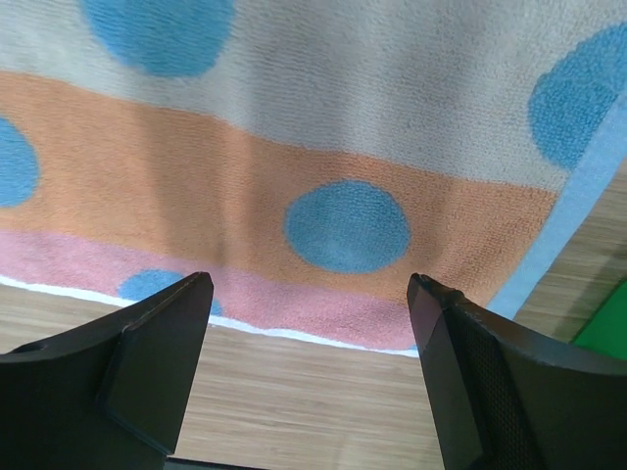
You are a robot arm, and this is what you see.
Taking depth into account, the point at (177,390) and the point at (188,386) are 1 cm apart.
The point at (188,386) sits 13 cm from the camera.
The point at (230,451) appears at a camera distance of 26 cm.
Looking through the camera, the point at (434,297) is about 12 cm away.
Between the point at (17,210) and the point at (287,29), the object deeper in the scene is the point at (17,210).
